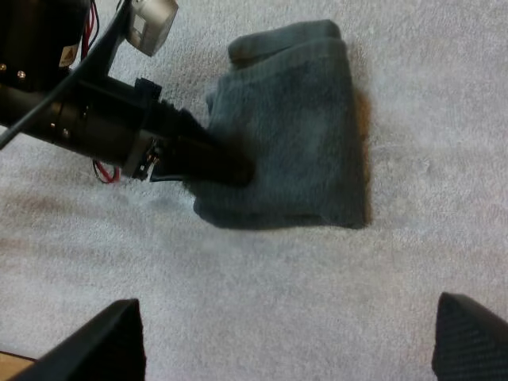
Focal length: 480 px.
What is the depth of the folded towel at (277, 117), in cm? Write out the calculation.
Physical span ≈ 15.0 cm
Edges: (277, 28), (277, 227)
Span in pixels = 227 - 28 = 199 px
Distance from the camera = focal length * physical span / span in pixels = 480 * 15.0 / 199 = 36.2 cm
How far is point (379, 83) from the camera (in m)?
0.34
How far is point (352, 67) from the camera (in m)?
0.35
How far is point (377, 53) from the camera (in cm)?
34.8
